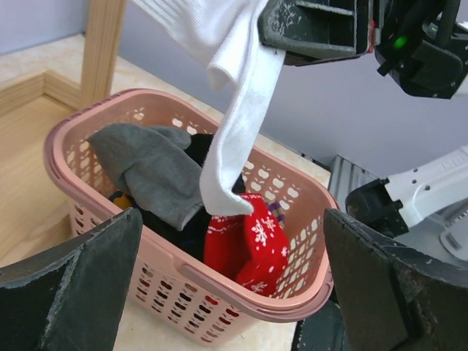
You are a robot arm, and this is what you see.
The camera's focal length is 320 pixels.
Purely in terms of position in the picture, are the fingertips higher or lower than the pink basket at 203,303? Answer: The fingertips are higher in the picture.
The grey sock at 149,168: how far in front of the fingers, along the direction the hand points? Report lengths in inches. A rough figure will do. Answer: Around 5 inches forward.
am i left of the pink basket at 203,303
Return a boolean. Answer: false
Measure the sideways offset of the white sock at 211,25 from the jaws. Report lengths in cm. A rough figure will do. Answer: 1 centimeter to the left.
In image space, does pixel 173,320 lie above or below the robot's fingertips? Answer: Pixel 173,320 appears below the robot's fingertips in the photo.
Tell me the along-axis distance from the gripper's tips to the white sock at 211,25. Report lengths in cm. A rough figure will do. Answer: Around 8 centimeters to go.
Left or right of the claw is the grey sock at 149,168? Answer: Easy: left.
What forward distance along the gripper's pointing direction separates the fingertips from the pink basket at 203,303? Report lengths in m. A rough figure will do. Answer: Around 0.02 meters forward.
